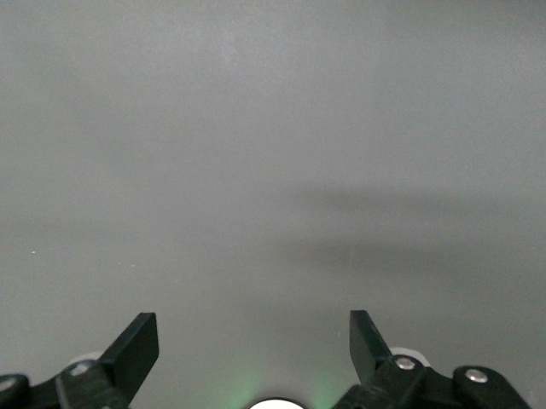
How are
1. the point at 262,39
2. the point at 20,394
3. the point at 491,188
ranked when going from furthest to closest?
the point at 491,188
the point at 262,39
the point at 20,394

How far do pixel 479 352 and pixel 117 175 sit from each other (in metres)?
0.692

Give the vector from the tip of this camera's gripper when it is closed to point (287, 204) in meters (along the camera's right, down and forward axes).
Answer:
(0.030, -0.067, 0.363)

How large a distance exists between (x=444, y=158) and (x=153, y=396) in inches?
27.79

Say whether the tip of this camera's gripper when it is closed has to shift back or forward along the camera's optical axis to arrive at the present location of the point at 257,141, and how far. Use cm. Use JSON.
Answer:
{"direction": "forward", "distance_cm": 33.7}

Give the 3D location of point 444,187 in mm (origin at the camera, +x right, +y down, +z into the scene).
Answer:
(256, -32, 498)

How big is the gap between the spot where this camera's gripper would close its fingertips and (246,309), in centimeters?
44.6

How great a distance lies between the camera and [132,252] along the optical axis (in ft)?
1.894

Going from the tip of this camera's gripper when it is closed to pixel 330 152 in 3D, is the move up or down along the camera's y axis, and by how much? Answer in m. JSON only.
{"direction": "up", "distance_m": 0.145}

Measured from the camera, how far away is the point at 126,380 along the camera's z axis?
0.121 m

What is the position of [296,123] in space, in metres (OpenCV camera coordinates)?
(0.031, -0.126, 0.488)

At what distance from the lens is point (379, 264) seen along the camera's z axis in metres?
0.545

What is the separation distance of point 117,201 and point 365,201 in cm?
40.6

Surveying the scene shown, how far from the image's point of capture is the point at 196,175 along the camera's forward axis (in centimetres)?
52.5

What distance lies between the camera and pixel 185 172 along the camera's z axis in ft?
1.723

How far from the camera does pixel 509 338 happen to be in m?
0.567

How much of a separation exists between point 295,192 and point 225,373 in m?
0.389

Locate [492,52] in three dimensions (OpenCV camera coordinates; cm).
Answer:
(29.1, -20.9, 44.0)

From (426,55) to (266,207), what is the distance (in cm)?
31.3

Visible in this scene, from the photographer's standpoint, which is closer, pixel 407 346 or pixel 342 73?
pixel 342 73

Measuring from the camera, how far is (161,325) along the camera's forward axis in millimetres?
618

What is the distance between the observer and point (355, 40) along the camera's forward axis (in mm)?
449

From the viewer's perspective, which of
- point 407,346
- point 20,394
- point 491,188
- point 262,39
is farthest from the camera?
point 407,346

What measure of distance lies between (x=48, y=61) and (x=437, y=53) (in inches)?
22.12

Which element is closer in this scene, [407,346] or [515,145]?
[515,145]

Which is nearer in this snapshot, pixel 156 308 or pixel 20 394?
pixel 20 394

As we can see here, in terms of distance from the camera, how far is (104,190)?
0.546 meters
